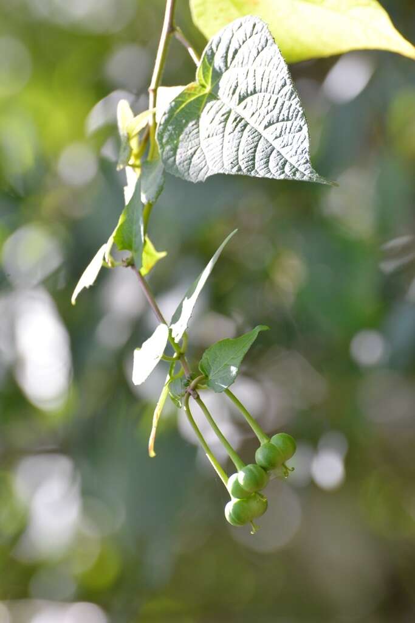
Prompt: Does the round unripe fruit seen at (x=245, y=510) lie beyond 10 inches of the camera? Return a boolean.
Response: True

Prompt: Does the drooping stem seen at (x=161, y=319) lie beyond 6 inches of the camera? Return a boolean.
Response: True

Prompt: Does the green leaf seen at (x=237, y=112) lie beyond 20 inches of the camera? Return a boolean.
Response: False

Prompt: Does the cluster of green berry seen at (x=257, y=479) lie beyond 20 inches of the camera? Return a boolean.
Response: False

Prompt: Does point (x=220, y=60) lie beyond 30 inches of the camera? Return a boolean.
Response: False

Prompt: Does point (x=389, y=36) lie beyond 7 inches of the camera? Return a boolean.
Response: True

